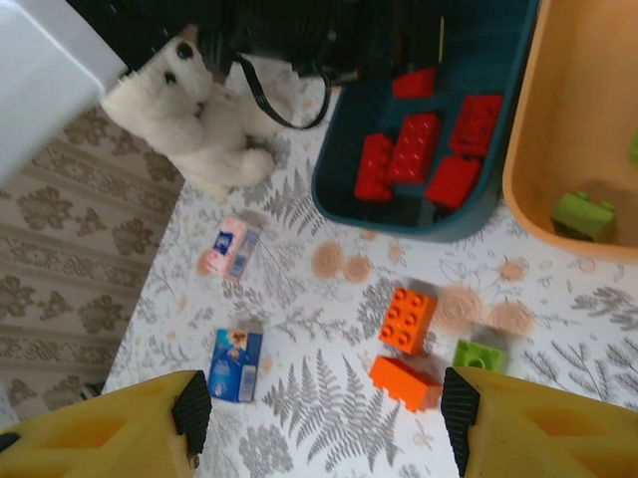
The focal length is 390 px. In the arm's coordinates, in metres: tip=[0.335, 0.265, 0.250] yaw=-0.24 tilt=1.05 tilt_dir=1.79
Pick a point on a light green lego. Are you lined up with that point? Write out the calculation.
Light green lego: pixel (471, 354)
Spot straight below the gripper: (536, 406)
Error right in the image ≈ -0.031 m
Error up in the image ≈ 0.036 m
Image right, in the arm's axes = (cos(yaw), sin(yaw)) = (cos(-0.24), sin(-0.24)) = (0.971, -0.238)
Image up, in the arm's axes = (-sin(yaw), cos(yaw)) = (0.238, 0.971)
Move = error right × image right + error up × image up = -0.031 × (0.971, -0.238) + 0.036 × (0.238, 0.971) = (-0.022, 0.042) m
New position = tip + move = (0.335, 0.265) + (-0.022, 0.042) = (0.313, 0.307) m
Length of the move = √((-0.022)² + 0.042²) = 0.047 m
Lined up (within 0.02 m)? 0.047 ≥ 0.02, so no
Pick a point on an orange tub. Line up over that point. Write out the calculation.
Orange tub: pixel (576, 115)
Spot straight below the gripper: (536, 406)
Error right in the image ≈ 0.079 m
Error up in the image ≈ 0.205 m
Image right, in the arm's axes = (cos(yaw), sin(yaw)) = (cos(-0.24), sin(-0.24)) = (0.971, -0.238)
Image up, in the arm's axes = (-sin(yaw), cos(yaw)) = (0.238, 0.971)
Move = error right × image right + error up × image up = 0.079 × (0.971, -0.238) + 0.205 × (0.238, 0.971) = (0.125, 0.180) m
New position = tip + move = (0.335, 0.265) + (0.125, 0.180) = (0.460, 0.445) m
Length of the move = √(0.125² + 0.180²) = 0.219 m
Already lined up (within 0.02 m)? 0.219 ≥ 0.02, so no
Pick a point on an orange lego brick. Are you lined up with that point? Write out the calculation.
Orange lego brick: pixel (411, 311)
Spot straight below the gripper: (536, 406)
Error right in the image ≈ -0.073 m
Error up in the image ≈ 0.075 m
Image right, in the arm's axes = (cos(yaw), sin(yaw)) = (cos(-0.24), sin(-0.24)) = (0.971, -0.238)
Image up, in the arm's axes = (-sin(yaw), cos(yaw)) = (0.238, 0.971)
Move = error right × image right + error up × image up = -0.073 × (0.971, -0.238) + 0.075 × (0.238, 0.971) = (-0.053, 0.090) m
New position = tip + move = (0.335, 0.265) + (-0.053, 0.090) = (0.282, 0.355) m
Length of the move = √((-0.053)² + 0.090²) = 0.104 m
Lined up (within 0.02 m)? 0.104 ≥ 0.02, so no
